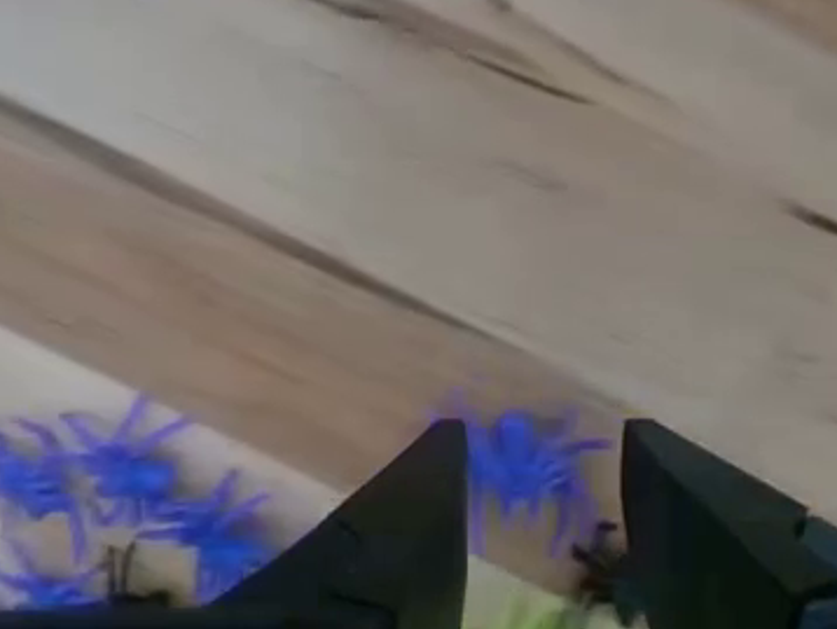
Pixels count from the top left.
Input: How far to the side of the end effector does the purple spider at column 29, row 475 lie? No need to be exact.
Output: 10 centimeters to the left
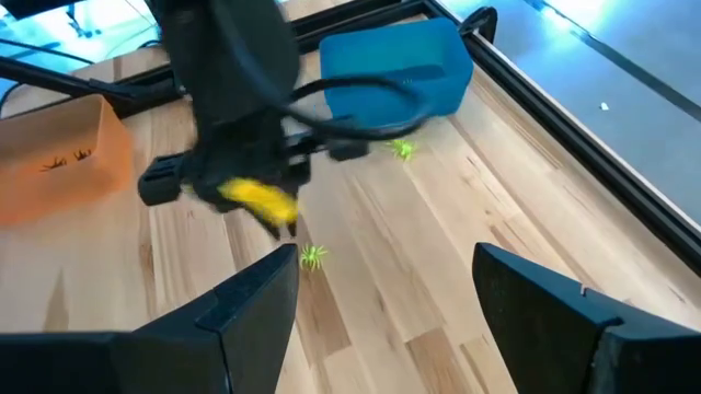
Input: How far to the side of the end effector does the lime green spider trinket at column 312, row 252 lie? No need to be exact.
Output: 6 centimeters to the left
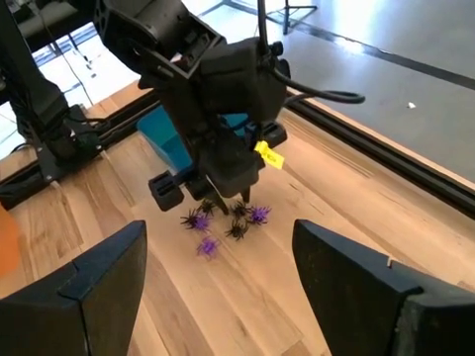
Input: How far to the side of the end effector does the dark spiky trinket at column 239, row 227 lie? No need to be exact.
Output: 5 centimeters to the right
